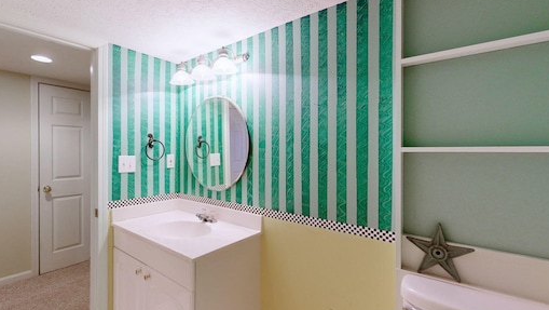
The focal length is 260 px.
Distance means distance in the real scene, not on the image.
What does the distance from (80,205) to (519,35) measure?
3709mm

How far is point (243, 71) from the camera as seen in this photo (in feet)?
5.75

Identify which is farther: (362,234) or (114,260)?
(114,260)

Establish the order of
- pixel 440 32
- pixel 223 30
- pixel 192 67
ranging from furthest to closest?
1. pixel 192 67
2. pixel 223 30
3. pixel 440 32

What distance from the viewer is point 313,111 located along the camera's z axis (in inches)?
57.6

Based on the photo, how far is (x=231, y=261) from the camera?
143 cm

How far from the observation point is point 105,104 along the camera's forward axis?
1670 millimetres

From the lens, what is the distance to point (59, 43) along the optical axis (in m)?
1.53

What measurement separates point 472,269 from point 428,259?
0.47 feet

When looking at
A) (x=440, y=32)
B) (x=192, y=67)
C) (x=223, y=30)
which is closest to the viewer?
(x=440, y=32)

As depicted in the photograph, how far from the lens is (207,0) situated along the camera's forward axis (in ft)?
4.19

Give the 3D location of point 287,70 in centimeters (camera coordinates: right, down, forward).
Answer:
(7, -51, 155)

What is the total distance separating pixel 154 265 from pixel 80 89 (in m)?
2.45

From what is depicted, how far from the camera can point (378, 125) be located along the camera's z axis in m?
1.27

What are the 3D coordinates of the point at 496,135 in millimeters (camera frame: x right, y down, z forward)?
(838, -75, 1057)

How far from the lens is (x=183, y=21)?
4.80ft

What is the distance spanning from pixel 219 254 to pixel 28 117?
2561mm

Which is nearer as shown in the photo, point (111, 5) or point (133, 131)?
point (111, 5)

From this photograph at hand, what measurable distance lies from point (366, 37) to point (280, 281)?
1.42 m

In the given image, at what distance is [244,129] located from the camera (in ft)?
5.70

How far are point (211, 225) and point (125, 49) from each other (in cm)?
143

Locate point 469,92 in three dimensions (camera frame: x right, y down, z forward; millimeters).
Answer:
(777, -253, 1106)

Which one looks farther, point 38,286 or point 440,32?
point 38,286
